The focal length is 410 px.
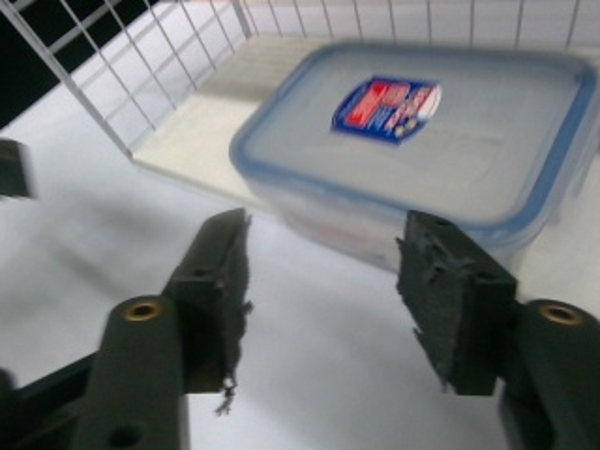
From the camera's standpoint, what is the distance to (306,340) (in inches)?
7.22

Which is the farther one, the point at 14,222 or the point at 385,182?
the point at 14,222

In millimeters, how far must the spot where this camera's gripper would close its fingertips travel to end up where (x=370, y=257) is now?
90

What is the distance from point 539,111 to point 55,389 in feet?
0.499

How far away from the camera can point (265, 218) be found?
0.771 ft

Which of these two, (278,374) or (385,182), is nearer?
(385,182)

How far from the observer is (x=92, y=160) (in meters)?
0.333

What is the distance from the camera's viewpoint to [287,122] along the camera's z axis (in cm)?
17.5

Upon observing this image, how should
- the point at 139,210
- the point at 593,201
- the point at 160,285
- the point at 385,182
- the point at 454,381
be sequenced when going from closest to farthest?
the point at 454,381 < the point at 385,182 < the point at 593,201 < the point at 160,285 < the point at 139,210

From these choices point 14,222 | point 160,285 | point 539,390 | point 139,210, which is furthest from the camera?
point 14,222

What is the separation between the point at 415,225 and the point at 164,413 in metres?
0.070

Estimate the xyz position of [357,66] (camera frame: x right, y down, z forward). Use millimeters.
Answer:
(25, -71, 184)

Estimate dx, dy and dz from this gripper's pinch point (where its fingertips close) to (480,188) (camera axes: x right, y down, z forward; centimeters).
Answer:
(5.0, -2.0, 1.2)

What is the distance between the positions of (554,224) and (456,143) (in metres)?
0.064

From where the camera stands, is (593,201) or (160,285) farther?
(160,285)

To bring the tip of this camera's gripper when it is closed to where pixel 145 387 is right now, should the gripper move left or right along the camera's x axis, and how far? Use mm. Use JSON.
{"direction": "left", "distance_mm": 25}

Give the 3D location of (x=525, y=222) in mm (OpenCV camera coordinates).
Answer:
(62, -1, 114)

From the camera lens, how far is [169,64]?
1.309ft

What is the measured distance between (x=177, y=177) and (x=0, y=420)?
0.227 metres

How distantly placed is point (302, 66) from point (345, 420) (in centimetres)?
15.8

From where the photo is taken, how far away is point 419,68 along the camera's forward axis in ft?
0.556

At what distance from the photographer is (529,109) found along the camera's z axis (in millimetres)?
138

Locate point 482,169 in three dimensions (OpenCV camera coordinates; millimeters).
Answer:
(56, -17, 128)

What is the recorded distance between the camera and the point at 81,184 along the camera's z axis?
1.035ft

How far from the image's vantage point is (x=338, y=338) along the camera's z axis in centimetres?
18.0

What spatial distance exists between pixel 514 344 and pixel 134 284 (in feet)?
0.694

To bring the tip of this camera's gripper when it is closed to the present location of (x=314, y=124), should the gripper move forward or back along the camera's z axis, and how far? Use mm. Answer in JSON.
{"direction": "forward", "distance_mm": 55}
